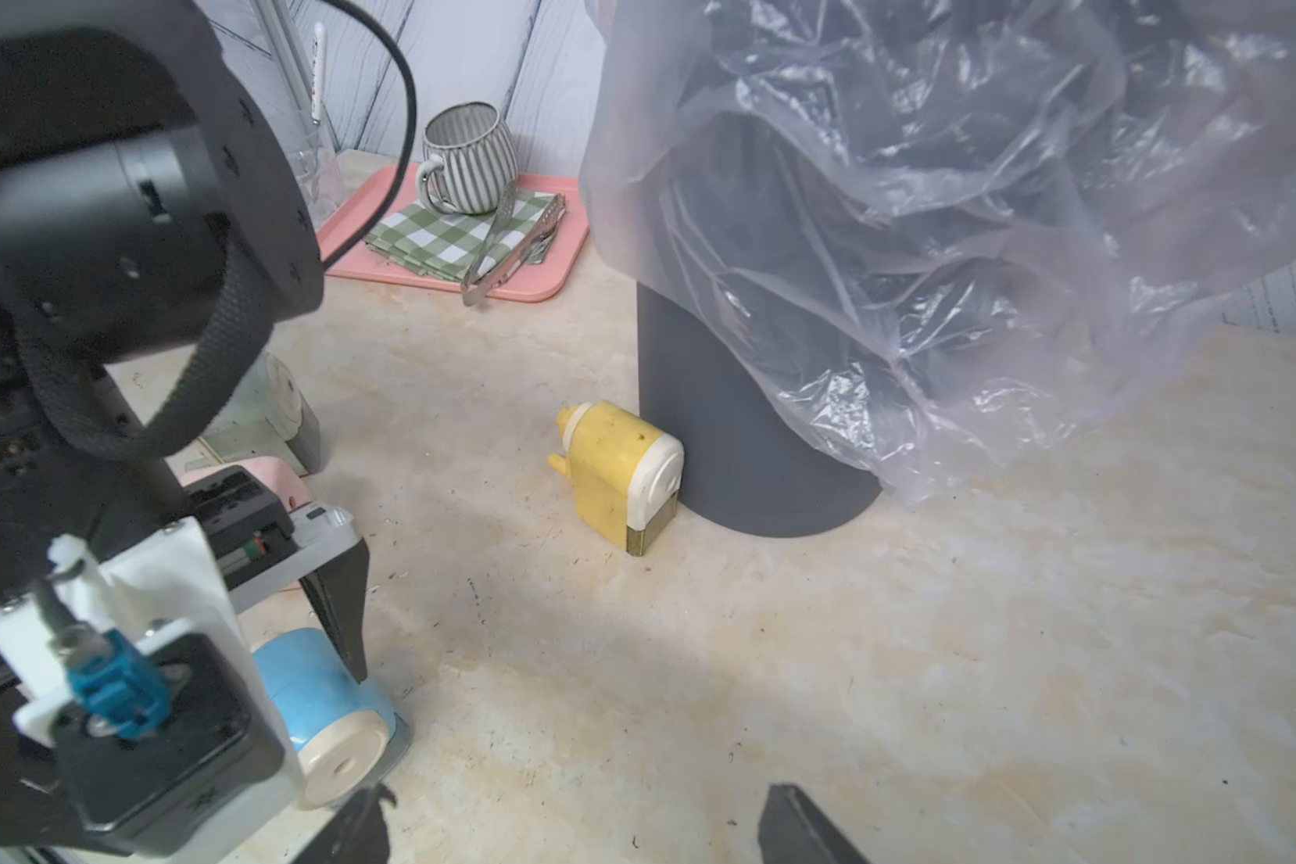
For this image, determine the depth of the striped mug at (467, 167). A rough figure will do.
53 centimeters
Tell me the width of the striped mug at (467, 167) in the real world. A rough figure will do.
9 centimeters
